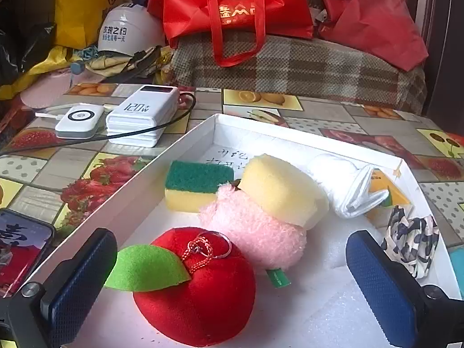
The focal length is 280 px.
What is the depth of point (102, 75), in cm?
67.4
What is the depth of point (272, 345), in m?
0.135
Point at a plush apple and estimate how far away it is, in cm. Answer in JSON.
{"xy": [190, 282], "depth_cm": 12.0}
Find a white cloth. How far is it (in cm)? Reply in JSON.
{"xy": [345, 182], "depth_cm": 20.0}
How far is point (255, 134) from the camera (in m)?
0.322
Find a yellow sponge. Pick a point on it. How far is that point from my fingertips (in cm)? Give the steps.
Where the fingertips would meet: pixel (230, 229), depth ≈ 13.1 cm
Yellow sponge: pixel (283, 191), depth ≈ 16.9 cm
Forward = object depth - fingertip depth = 16.9 - 13.1 = 3.8 cm
Right of the fingertips ≈ 3.3 cm
Down from the fingertips ≈ -1.4 cm
Straight-line distance = √(forward² + right² + down²) = √(3.8² + 3.3² + (-1.4)²) = 5.2 cm
